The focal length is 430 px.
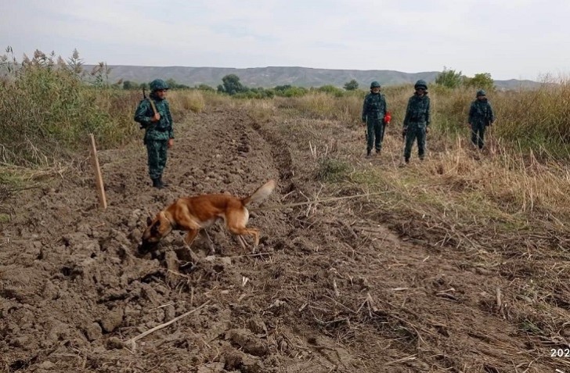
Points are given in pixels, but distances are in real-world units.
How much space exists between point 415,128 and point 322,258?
19.4ft

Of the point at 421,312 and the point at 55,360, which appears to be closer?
the point at 55,360

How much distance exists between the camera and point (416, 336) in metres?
3.23

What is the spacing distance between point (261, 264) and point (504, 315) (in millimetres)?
2347

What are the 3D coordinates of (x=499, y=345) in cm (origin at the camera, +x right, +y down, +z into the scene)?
(157, 116, 315)

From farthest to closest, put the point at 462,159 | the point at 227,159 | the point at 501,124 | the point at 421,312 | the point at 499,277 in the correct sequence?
the point at 501,124, the point at 227,159, the point at 462,159, the point at 499,277, the point at 421,312

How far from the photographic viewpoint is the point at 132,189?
7.42m

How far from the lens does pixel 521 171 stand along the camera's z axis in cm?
762

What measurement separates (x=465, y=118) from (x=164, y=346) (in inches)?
568

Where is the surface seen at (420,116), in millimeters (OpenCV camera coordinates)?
(2993, -1553, 9516)

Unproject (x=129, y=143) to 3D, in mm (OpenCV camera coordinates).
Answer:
(-4147, -1149, 11523)

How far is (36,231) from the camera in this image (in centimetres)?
546

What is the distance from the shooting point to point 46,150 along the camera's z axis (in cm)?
867

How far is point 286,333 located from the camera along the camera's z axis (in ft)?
11.0

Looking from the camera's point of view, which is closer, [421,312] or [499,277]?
[421,312]

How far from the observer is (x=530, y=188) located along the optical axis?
635 cm

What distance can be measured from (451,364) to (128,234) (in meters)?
3.87

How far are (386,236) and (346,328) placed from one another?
2.28 meters

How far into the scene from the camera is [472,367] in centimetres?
289

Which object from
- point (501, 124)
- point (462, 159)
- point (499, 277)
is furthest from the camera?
point (501, 124)

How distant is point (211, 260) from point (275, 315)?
1275mm

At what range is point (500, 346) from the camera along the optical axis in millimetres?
3127

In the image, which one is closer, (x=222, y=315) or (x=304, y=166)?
(x=222, y=315)
